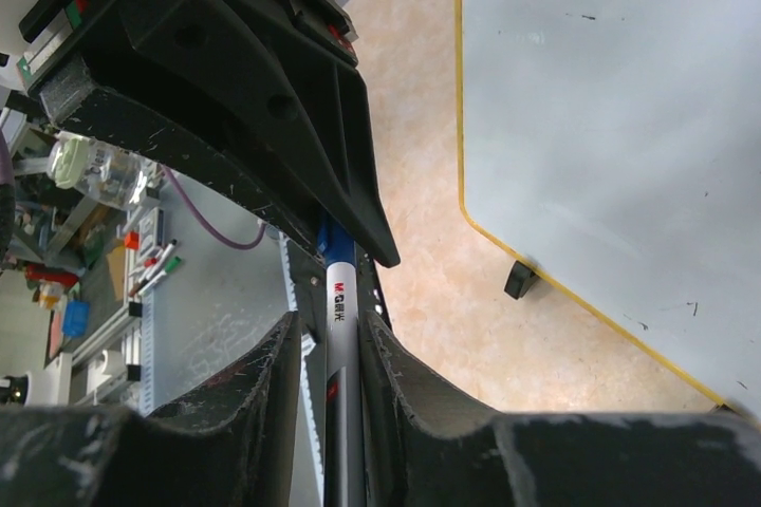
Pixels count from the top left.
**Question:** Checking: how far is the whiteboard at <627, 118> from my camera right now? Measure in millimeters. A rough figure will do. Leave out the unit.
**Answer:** 213

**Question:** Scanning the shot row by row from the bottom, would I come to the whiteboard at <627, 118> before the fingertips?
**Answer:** no

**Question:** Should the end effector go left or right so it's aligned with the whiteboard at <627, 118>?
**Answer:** right

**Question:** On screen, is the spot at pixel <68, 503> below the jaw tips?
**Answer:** yes

